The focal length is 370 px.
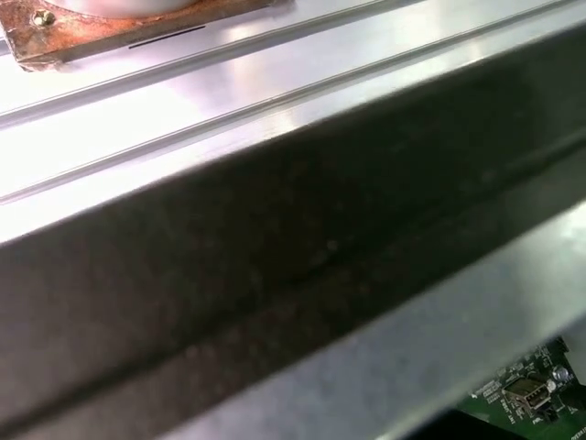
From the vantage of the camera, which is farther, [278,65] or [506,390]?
[278,65]

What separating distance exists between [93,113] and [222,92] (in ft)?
0.224

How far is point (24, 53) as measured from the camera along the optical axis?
17.8cm

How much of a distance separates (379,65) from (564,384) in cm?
20.4

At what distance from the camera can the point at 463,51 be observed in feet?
0.776

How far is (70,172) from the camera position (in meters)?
0.180

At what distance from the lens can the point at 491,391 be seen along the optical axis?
0.589ft

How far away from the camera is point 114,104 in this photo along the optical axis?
0.190 metres

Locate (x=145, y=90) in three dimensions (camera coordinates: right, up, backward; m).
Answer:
(-0.079, 0.072, -0.195)

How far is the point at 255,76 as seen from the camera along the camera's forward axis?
207 mm

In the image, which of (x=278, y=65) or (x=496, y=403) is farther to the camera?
(x=278, y=65)

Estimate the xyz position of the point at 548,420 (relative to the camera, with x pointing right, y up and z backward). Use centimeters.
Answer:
(13.1, -10.0, -18.2)

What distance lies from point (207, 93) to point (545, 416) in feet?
0.800

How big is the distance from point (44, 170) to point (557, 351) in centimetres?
27.8

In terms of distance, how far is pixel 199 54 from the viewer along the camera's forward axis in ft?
0.668

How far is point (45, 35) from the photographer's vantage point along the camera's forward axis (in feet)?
0.593

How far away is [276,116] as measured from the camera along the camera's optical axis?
0.675ft

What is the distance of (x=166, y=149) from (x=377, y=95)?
5.03 inches

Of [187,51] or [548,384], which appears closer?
[548,384]

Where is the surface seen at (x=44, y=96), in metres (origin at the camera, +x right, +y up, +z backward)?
(-0.126, 0.065, -0.183)

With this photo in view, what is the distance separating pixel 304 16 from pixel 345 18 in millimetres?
26
